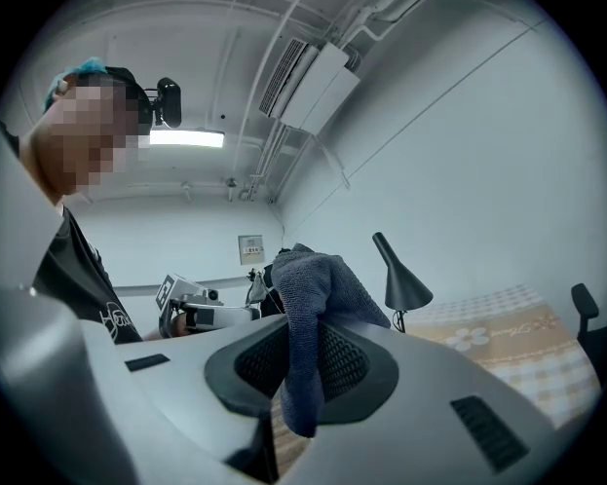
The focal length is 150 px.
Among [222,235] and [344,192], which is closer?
[344,192]

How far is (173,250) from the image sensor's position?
2.034 meters

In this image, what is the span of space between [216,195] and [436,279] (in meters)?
3.567

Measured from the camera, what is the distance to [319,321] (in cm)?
9.1

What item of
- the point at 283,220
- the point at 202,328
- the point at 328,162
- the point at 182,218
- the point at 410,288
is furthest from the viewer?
the point at 283,220

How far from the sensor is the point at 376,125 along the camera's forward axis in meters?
1.166

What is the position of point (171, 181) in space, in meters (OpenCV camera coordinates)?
(-2.277, -1.053, 1.926)

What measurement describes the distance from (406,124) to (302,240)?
2087mm

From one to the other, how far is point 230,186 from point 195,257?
4.474ft

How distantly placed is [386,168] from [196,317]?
156.2 cm

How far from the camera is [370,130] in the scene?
123.6cm

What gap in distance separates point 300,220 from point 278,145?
1275 mm

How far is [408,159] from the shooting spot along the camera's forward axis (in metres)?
0.975

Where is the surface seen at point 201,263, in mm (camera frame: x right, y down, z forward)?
(-1762, 364, 2225)

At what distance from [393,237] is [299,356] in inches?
53.18

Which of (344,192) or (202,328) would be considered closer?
(202,328)

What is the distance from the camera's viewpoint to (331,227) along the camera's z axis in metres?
1.875

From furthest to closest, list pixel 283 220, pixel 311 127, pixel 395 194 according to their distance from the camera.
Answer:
pixel 283 220 > pixel 311 127 > pixel 395 194

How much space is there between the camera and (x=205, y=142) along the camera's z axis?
52.29 inches

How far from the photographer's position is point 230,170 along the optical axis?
240.7cm

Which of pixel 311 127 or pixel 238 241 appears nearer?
pixel 311 127

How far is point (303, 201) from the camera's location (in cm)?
242.0

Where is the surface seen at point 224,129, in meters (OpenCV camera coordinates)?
(-1.155, -1.664, 1.678)
